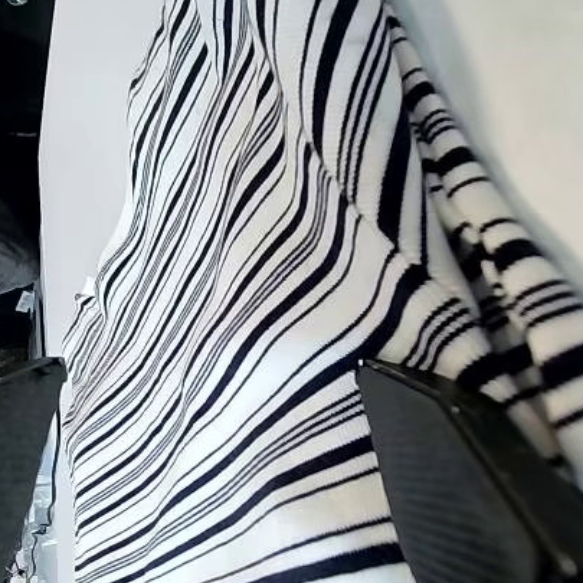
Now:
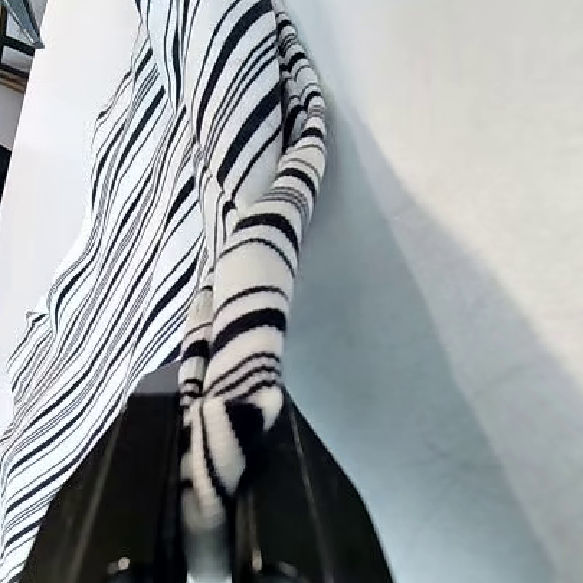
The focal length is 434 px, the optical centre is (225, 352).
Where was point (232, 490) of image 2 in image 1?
moved
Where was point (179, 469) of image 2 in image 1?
moved
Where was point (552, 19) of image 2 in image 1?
out of view
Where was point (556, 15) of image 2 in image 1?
out of view
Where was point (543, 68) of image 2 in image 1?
out of view
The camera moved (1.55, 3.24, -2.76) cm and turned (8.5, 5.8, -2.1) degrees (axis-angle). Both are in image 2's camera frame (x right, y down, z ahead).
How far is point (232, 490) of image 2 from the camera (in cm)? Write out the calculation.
In image 1: it moved, so can't triangulate
Depth: about 6.1 cm
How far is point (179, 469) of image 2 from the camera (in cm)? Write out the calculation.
In image 1: it moved, so can't triangulate
Depth: about 6.1 cm
